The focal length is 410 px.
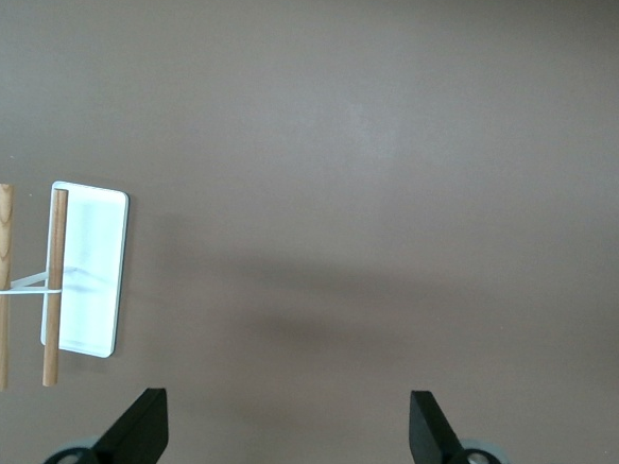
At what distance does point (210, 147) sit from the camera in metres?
0.549

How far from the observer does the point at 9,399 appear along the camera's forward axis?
0.617 metres

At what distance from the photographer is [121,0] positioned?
54.1cm

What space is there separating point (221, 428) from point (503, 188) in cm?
51.3

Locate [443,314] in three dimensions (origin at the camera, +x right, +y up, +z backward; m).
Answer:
(0.179, -0.111, -0.544)

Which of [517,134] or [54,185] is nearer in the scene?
[517,134]

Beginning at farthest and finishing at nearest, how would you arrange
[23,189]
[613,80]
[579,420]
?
1. [23,189]
2. [579,420]
3. [613,80]

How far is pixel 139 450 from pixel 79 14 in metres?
0.604

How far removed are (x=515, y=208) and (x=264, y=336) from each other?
373mm

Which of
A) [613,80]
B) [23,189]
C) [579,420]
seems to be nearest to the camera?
[613,80]

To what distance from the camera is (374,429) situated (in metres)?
0.569

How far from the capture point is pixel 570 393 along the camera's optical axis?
0.539 metres

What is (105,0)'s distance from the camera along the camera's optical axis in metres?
0.543

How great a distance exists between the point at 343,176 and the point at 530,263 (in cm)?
26.8

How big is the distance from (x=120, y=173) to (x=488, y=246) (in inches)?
19.74

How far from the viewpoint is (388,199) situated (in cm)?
53.5

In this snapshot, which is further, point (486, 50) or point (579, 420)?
point (579, 420)

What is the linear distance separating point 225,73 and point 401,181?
26.7cm

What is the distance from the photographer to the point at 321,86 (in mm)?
529

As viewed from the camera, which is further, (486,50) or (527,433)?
(527,433)

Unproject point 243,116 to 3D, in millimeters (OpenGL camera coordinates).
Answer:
(-86, 150, -541)

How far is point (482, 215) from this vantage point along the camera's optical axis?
0.526 meters

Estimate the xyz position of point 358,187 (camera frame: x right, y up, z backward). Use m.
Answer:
(0.064, 0.058, -0.537)
